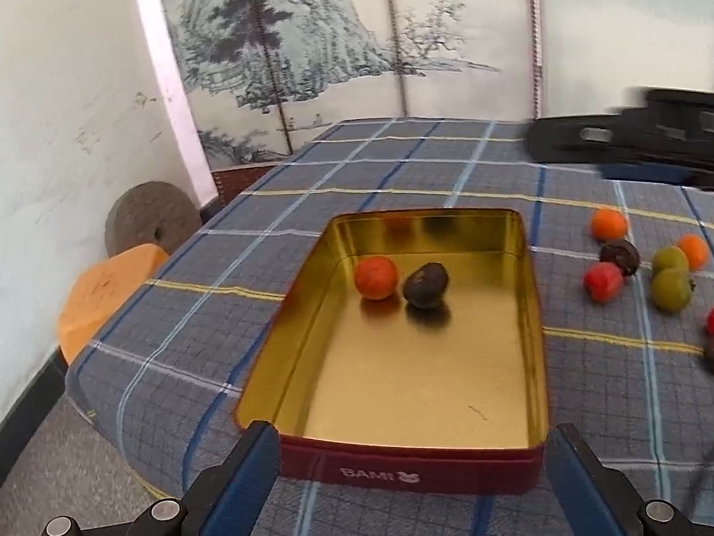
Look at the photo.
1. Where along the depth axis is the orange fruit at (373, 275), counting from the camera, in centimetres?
Roughly 33.5 centimetres.
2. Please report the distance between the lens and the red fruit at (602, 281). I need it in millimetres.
Depth: 305 millimetres.
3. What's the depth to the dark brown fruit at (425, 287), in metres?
That's 0.321 metres.
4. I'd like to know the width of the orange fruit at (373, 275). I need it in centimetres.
I'd put it at 3.6 centimetres.
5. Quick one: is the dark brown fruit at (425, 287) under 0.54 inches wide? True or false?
False
